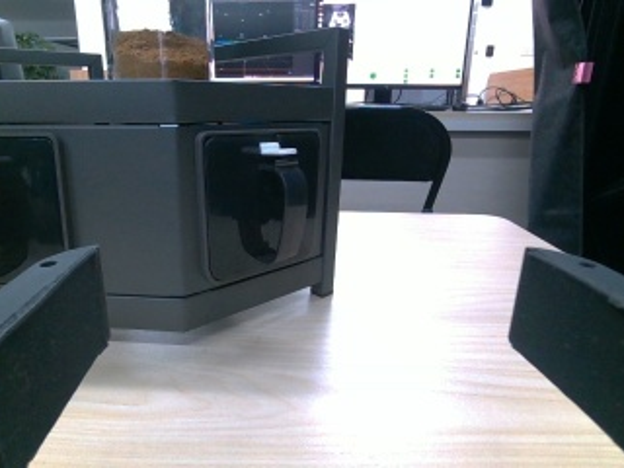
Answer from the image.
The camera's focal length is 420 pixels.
> Which object has the greater depth, the spot at pixel [498, 355] or the spot at pixel [429, 260]?
the spot at pixel [429, 260]
> Please report the distance between the lens and the spot at pixel [346, 365]. Measure in millimetres. A rough figure will do.
213 mm
> Estimate depth: the spot at pixel [318, 106]. Measure in millimetres. A rough figure will do.
231 mm
> Estimate the distance from the camera to the spot at pixel [328, 112]. Measure in millimetres. A rough figure will do.
236 mm
> What's the depth of the spot at pixel [381, 369] in this frame, in millimetres? A rough figure will do.
212 mm
> Would you say the spot at pixel [482, 151] sits under 2000 mm away from the camera? Return a boolean.
true
